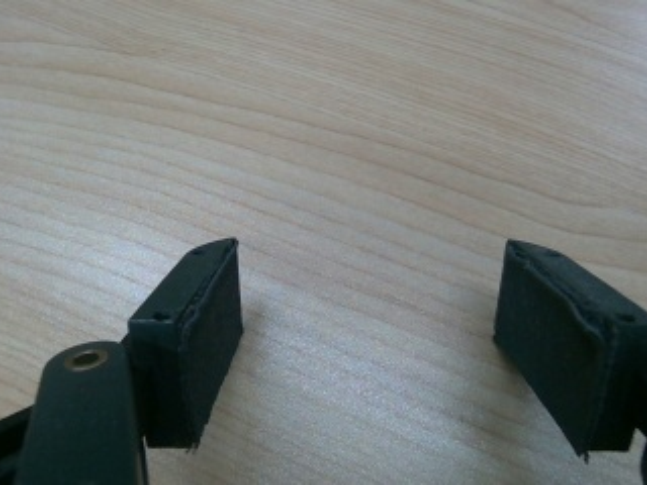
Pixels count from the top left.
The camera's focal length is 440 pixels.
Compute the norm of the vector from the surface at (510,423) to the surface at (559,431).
11 mm
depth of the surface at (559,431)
95 mm
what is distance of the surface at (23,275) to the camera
116 mm
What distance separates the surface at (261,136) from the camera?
139 mm
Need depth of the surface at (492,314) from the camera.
109 mm
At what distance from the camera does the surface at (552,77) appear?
150 mm
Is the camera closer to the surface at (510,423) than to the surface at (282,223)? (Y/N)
Y
